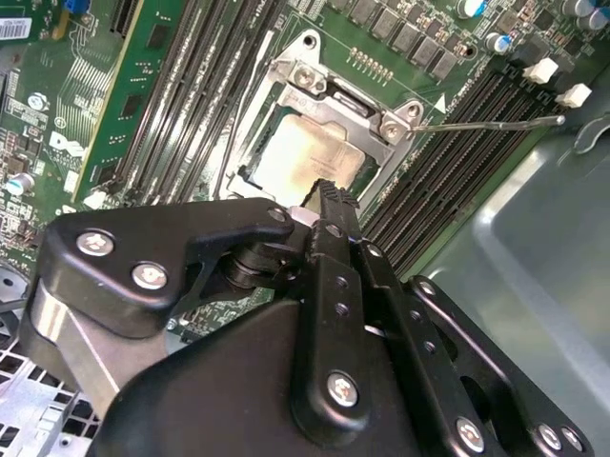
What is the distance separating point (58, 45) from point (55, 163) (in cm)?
5.6

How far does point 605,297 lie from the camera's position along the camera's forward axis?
0.13m

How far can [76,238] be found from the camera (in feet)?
0.22

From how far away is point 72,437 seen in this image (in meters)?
0.18

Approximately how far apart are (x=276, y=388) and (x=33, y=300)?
0.05m

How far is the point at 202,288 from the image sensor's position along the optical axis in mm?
100

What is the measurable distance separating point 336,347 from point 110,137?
0.13 metres

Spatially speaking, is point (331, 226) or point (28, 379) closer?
point (331, 226)

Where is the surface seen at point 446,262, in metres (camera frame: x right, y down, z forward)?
(0.079, 0.019, 0.207)

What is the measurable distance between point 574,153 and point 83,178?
210 mm

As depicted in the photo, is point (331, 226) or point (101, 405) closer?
point (101, 405)

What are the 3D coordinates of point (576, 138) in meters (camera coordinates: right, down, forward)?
(0.121, -0.039, 0.165)

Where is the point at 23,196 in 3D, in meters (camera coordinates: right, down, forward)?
(-0.144, -0.016, 0.193)

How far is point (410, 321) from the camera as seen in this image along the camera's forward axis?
0.09m

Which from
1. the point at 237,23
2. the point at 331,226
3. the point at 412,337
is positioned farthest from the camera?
the point at 237,23

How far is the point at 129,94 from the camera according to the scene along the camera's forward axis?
0.481ft

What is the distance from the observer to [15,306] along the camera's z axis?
210 millimetres

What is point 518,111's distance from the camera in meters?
0.17

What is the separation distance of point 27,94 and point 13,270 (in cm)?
11.0

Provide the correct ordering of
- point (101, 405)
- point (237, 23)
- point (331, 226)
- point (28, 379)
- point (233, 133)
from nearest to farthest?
point (101, 405)
point (331, 226)
point (237, 23)
point (233, 133)
point (28, 379)

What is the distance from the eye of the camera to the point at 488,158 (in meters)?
0.18

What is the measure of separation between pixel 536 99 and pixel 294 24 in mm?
110

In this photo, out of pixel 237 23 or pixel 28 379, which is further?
pixel 28 379
